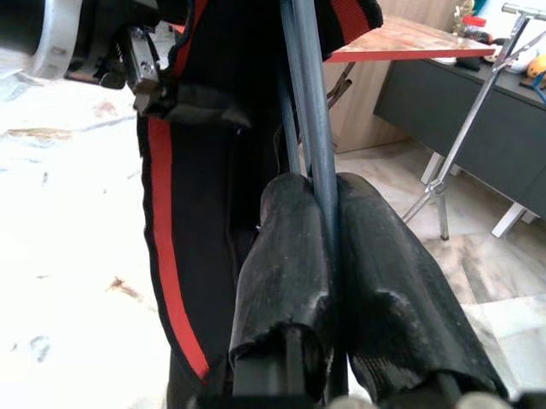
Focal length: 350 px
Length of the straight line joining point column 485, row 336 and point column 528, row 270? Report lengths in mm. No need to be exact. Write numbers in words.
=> four hundred forty millimetres
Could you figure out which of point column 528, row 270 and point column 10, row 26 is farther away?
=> point column 528, row 270
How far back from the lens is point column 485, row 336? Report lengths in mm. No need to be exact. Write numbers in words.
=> one thousand thirty millimetres
